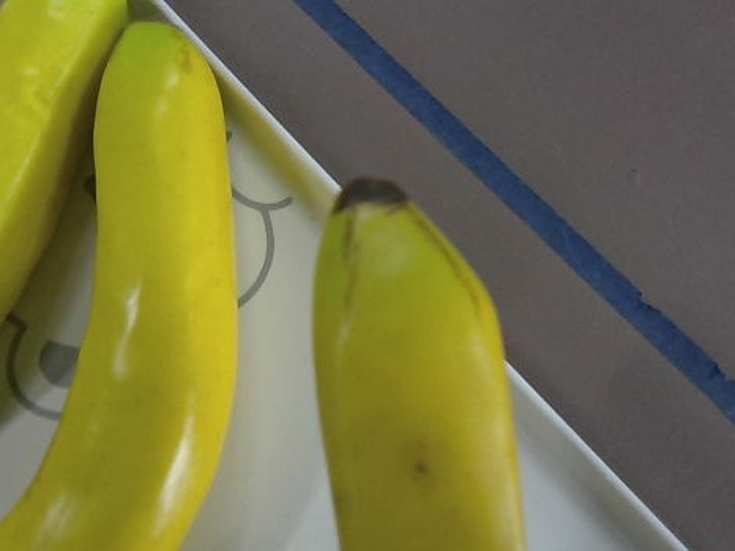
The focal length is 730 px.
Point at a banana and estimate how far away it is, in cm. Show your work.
Pixel: (410, 368)
Endpoints: (321, 413), (507, 387)
Size in pixels = √((507 − 321)² + (413 − 387)²) = 188 px
Actual size ≈ 3.4 cm
Distance from the camera = focal length × actual size ÷ size in pixels = 730 × 3.4 ÷ 188 = 13.2 cm
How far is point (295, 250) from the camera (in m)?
0.228
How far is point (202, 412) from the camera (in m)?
0.186
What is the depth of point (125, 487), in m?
0.178
